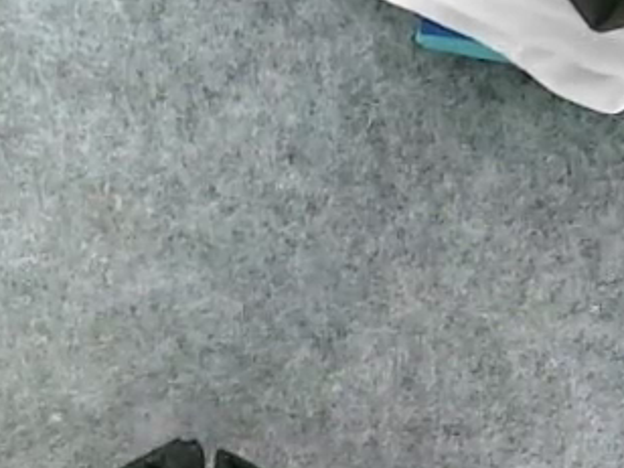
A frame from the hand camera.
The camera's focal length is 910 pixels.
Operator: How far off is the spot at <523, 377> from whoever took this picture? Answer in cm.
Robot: Around 23.3 centimeters.
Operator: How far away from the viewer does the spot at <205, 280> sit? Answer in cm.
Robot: Around 22.1 centimeters.
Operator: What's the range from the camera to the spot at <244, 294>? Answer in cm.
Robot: Around 22.2 centimeters.
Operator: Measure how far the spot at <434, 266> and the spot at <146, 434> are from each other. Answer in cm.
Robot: Around 8.4 centimeters.
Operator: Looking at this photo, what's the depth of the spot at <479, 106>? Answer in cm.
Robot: Around 21.9 centimeters.
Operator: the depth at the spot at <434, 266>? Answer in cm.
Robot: Around 22.5 centimeters.
